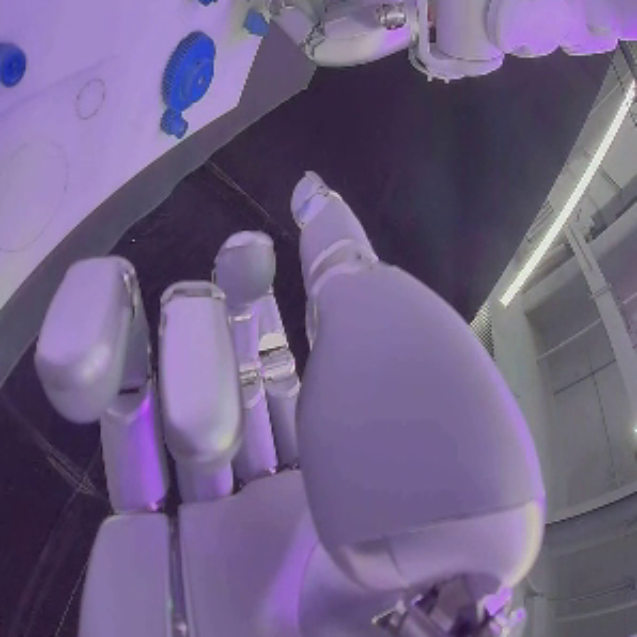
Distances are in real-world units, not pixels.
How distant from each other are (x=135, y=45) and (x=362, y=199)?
3.259 feet

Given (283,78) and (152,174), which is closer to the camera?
(152,174)

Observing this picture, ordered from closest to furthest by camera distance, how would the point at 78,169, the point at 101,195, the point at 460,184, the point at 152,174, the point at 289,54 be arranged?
the point at 78,169 < the point at 101,195 < the point at 152,174 < the point at 289,54 < the point at 460,184

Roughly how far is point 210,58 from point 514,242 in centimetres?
135.6

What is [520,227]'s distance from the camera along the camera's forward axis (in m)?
1.088

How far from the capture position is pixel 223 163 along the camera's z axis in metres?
0.829

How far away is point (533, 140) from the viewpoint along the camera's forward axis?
905 millimetres

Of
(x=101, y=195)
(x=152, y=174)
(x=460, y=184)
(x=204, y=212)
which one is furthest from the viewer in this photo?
(x=460, y=184)

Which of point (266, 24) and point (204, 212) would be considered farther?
point (204, 212)

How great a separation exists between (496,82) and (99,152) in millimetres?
1228

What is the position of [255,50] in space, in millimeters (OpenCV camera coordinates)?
(-84, -276, 303)

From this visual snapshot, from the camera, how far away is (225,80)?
0.948 ft

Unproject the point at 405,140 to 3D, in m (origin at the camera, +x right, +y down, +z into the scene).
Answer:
(0.318, -0.525, 0.948)

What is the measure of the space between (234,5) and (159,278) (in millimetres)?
637

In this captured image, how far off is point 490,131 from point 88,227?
1241 millimetres

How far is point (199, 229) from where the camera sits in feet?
2.562

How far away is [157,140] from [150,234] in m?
0.539

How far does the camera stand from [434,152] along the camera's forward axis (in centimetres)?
96.5

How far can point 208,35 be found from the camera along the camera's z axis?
0.202m

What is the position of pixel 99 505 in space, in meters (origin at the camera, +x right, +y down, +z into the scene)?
(-0.516, 0.360, 0.516)

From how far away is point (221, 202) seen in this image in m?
0.816

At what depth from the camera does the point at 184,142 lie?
29.4 centimetres
